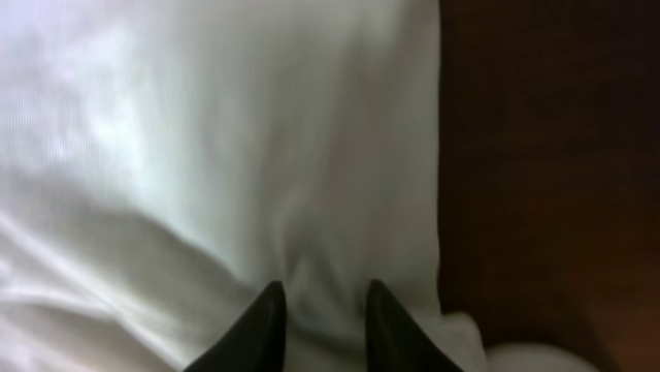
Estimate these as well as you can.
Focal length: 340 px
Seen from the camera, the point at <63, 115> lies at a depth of 9.6 centimetres.
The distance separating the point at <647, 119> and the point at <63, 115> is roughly 16.2 centimetres.
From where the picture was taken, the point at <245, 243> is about 9.3 centimetres away.
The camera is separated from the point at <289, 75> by 9.0 centimetres.
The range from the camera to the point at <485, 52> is 9.0 centimetres.
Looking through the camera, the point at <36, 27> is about 9.8 centimetres away.
